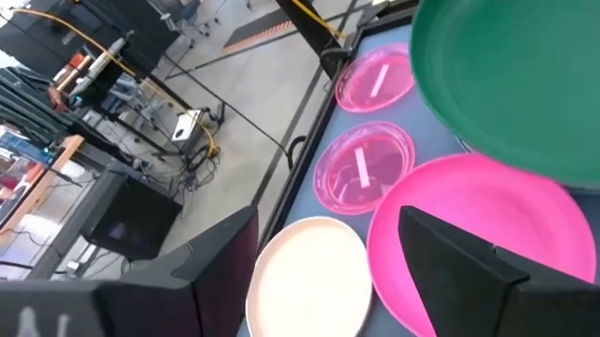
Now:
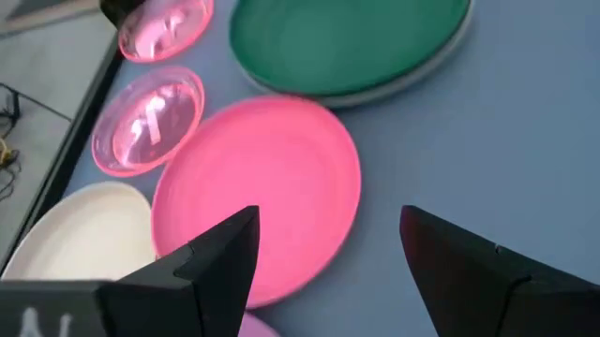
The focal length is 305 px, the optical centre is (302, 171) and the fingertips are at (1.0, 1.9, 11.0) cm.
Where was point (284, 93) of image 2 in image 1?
[488, 156]
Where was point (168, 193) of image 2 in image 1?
[379, 234]
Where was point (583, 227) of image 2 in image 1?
out of view
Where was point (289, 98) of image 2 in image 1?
[495, 162]
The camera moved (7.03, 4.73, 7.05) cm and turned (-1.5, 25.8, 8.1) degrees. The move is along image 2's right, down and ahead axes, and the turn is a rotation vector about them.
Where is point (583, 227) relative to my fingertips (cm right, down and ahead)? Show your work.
Same point in image 1: out of view, so can't triangulate
Depth ≈ 20.2 cm
Right of the camera ≈ 18.9 cm
Down from the camera ≈ 3.7 cm
From the fingertips = (right, down, depth) - fingertips = (18.9, 3.7, 20.2) - (1.0, 1.9, 11.0) = (17.9, 1.8, 9.2) cm
If I closed now, would that point be between the fingertips? no
